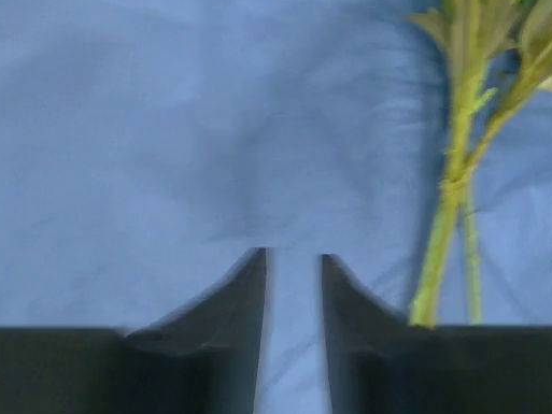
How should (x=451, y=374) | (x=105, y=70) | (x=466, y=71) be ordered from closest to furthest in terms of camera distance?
1. (x=451, y=374)
2. (x=466, y=71)
3. (x=105, y=70)

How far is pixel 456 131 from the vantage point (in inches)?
8.45

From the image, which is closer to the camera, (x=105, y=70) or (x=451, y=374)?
(x=451, y=374)

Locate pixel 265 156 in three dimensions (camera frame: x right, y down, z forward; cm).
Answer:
(-0.6, -2.9, 24.5)

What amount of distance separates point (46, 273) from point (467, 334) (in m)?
0.275

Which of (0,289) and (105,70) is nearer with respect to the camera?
(105,70)

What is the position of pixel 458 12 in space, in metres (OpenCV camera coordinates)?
(0.087, -0.093, 0.196)

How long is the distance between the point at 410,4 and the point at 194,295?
0.687 feet

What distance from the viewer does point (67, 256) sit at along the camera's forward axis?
258mm

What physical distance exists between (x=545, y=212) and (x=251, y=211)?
17.9 centimetres

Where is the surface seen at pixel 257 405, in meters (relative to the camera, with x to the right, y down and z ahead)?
(-0.012, 0.131, 0.275)

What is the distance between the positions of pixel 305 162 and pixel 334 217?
3.7cm

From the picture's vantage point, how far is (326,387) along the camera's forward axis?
10.71 inches

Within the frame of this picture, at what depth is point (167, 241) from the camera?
0.255 metres

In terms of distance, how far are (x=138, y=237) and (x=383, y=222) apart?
14.7 cm

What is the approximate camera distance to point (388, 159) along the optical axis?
0.800 feet

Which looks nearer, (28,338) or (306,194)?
(28,338)

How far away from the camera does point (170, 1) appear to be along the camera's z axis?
22.9 centimetres

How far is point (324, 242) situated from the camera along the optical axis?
25.4 cm

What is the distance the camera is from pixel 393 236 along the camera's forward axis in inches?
9.94

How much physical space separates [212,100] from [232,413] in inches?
7.42

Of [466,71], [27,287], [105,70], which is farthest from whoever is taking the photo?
[27,287]

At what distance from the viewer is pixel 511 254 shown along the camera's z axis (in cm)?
25.2
